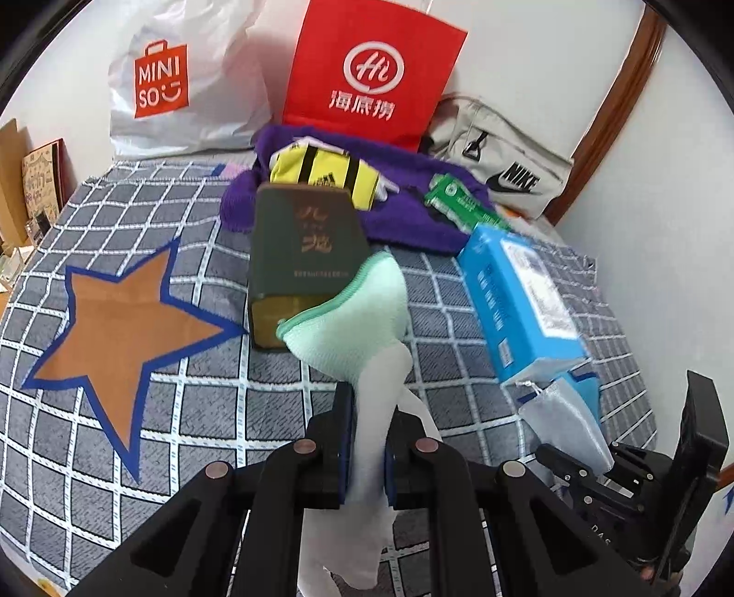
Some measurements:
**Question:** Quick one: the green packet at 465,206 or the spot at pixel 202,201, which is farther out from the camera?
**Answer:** The green packet at 465,206.

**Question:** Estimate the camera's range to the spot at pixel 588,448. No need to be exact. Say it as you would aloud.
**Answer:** Fourteen centimetres.

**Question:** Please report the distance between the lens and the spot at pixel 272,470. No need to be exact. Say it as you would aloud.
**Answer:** Six centimetres.

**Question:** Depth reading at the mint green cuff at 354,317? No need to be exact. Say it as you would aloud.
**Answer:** Thirteen centimetres.

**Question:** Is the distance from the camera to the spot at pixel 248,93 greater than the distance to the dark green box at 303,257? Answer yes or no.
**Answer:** Yes.

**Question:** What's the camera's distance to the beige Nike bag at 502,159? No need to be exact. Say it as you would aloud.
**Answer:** Forty-two centimetres.

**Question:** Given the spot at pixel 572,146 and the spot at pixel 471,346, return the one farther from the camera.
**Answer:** The spot at pixel 572,146.

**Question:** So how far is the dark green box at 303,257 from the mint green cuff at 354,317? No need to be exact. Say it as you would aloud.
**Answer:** Six centimetres.

